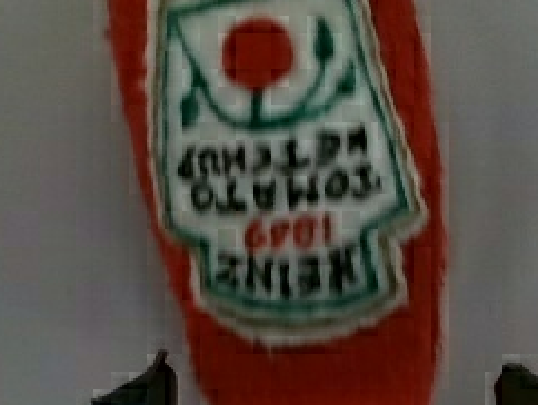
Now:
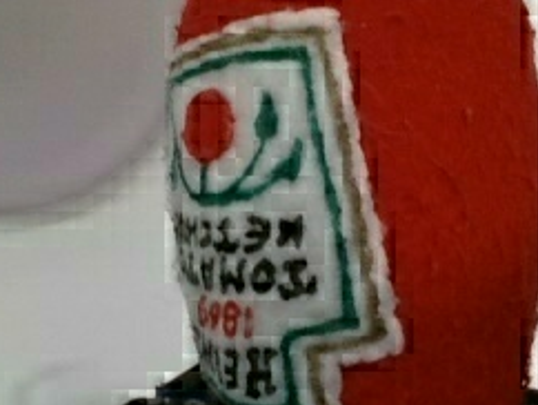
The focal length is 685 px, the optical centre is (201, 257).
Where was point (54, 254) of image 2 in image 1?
out of view
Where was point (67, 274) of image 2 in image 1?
out of view
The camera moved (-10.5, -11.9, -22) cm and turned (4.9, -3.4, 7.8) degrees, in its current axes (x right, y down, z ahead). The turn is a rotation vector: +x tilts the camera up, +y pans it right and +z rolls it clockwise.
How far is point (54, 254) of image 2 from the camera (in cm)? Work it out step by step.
Match in image 1: out of view, so can't triangulate
Depth by eye ≈ 40.4 cm
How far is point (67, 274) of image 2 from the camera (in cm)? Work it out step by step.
Match in image 1: out of view, so can't triangulate
Depth by eye ≈ 40.4 cm
